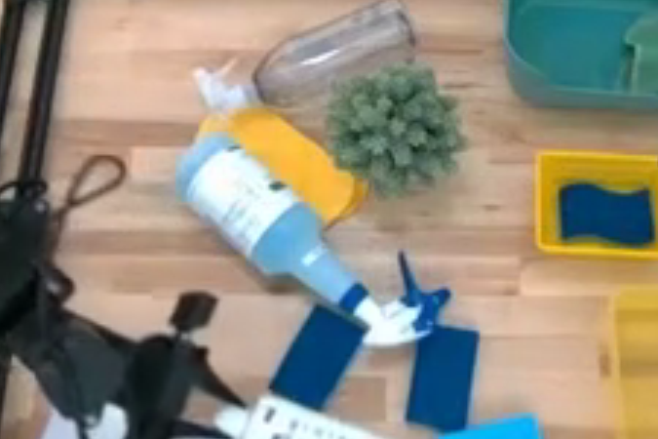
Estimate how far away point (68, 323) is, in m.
0.744
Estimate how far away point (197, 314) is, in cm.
83.0
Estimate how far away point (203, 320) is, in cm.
83.1
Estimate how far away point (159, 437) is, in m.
0.802
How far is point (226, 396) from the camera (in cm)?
85.1
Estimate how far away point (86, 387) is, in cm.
70.5
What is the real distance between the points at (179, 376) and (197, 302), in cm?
8.7
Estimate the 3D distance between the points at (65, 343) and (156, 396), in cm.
9.2
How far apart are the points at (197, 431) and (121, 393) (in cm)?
9.2
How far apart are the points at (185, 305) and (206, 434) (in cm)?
11.6
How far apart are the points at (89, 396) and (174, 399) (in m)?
0.075
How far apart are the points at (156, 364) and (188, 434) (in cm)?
9.6
